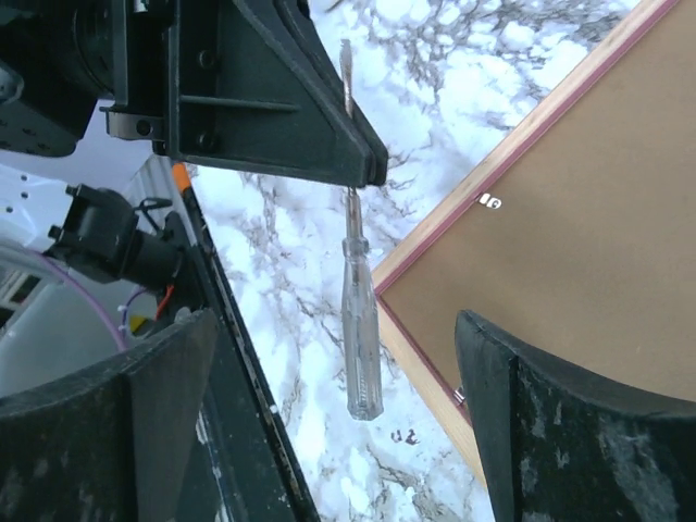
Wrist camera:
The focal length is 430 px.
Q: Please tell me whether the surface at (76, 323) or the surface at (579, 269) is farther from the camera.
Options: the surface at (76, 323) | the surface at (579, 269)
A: the surface at (76, 323)
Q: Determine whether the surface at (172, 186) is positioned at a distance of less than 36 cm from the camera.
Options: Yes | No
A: No
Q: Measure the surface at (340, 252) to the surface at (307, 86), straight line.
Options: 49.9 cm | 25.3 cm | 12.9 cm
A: 25.3 cm
